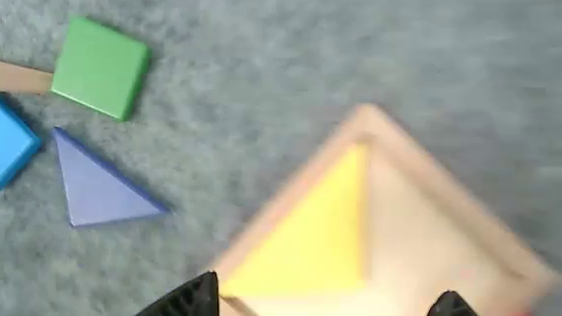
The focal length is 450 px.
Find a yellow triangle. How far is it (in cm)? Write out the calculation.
Position in the image: (309, 240)
Edges: (287, 214), (360, 284)
Span in pixels = √((360 - 287)² + (284 - 214)²) = 101 px
Actual span ≈ 5.0 cm
Depth = focal length · actual span / span in pixels = 450 · 5.0 / 101 = 22.3 cm
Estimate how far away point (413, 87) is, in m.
0.205
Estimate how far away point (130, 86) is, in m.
0.204
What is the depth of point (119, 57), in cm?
20.2
